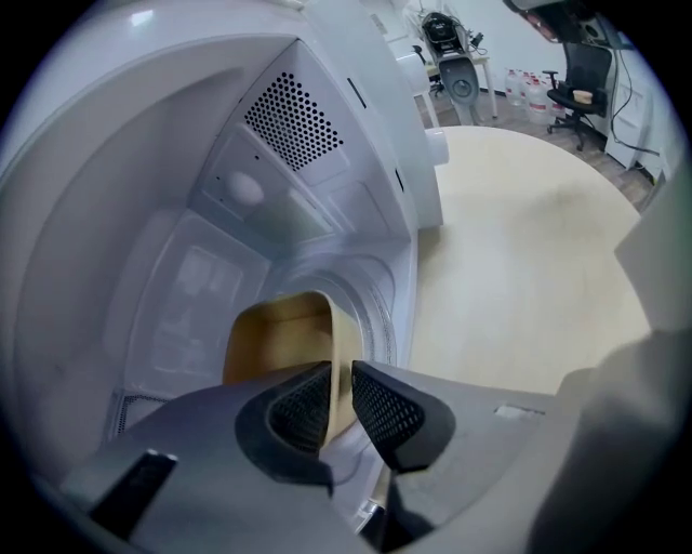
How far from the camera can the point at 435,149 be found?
12.5 centimetres

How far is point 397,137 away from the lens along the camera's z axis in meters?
0.10

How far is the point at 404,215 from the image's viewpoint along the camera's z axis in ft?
0.47

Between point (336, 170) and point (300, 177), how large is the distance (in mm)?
33

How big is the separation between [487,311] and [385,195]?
0.15 metres

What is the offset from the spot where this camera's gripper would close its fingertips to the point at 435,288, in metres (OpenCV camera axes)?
(0.096, -0.043, 0.067)

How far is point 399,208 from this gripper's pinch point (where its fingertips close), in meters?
0.12

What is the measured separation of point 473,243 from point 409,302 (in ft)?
0.39

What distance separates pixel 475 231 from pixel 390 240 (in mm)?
118

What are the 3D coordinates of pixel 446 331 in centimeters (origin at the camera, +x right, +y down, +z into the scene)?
(10.5, 5.4, 15.2)

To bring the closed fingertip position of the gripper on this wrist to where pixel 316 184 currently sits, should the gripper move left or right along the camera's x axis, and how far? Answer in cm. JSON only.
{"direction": "left", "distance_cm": 3.3}

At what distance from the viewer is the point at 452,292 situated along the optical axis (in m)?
0.16

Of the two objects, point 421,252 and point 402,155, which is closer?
point 402,155

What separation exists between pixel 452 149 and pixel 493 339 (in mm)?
365

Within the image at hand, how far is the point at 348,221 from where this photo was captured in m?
0.16

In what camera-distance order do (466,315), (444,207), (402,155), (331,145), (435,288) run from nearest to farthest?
(331,145), (402,155), (466,315), (435,288), (444,207)

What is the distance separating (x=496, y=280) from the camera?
5.54 inches

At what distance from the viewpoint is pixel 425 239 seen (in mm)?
210

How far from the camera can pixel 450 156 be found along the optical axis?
9.83 inches

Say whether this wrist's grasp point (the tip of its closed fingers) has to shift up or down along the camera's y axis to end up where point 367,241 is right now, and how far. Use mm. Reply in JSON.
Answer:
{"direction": "up", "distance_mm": 97}

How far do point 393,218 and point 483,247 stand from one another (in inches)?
4.91

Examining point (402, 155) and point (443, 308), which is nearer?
point (402, 155)

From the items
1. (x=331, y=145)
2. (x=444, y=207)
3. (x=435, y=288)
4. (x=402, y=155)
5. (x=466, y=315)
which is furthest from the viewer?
(x=444, y=207)

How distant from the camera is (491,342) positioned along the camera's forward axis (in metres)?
0.12

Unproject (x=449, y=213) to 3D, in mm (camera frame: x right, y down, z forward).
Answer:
(150, -96, 206)

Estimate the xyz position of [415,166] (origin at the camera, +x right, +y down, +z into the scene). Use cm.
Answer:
(6.3, -10.3, 12.5)

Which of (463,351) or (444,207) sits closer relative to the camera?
(463,351)
